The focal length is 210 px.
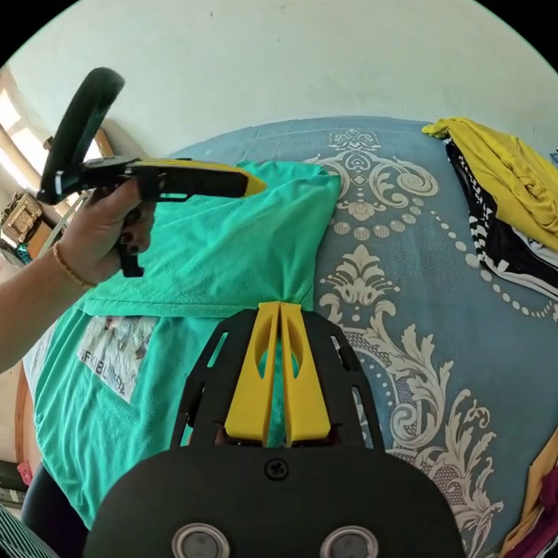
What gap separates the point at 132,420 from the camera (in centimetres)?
21.0

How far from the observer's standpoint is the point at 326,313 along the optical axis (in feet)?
0.760

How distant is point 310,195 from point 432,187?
234mm

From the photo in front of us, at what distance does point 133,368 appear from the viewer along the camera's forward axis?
0.260 metres

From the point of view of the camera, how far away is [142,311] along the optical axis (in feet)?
1.018

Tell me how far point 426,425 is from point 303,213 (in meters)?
0.324

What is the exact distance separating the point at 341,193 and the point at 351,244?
0.414 feet

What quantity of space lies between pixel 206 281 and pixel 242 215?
144mm

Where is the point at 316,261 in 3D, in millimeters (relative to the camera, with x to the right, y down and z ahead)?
(51, -25, 279)

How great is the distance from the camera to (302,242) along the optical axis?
0.953 feet

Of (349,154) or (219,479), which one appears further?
(349,154)

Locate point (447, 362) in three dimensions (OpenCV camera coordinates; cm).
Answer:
(17.9, 8.1, 16.2)

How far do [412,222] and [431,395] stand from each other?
24.2cm

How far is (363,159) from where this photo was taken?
1.314 feet

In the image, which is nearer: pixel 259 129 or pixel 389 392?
pixel 389 392

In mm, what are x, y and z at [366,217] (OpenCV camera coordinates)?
(135, -98, 302)

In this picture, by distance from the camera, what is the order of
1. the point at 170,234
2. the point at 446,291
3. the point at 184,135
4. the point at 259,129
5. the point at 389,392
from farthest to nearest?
the point at 184,135 → the point at 259,129 → the point at 170,234 → the point at 446,291 → the point at 389,392

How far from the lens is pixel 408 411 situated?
0.149 meters

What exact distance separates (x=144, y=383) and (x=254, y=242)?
10.79 inches

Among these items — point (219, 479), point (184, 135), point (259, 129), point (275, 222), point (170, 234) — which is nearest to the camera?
point (219, 479)

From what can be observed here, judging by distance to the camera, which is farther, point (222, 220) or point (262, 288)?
point (222, 220)

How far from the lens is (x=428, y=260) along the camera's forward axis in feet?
0.768

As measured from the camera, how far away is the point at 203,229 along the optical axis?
1.279 ft
